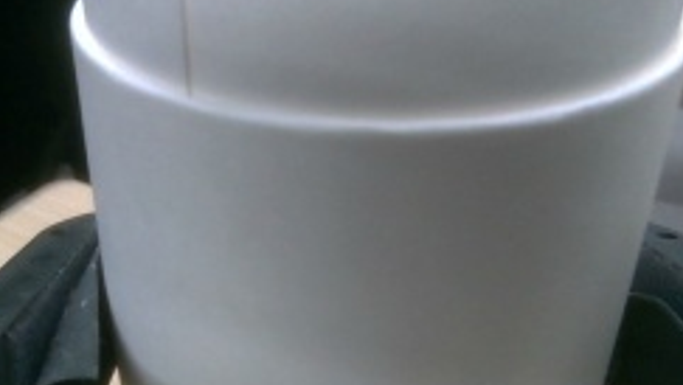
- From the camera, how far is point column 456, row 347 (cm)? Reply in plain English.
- It's roughly 6 cm from the lens.
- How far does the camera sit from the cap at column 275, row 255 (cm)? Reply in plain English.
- I'd need a view that shows the cap, and this one doesn't.
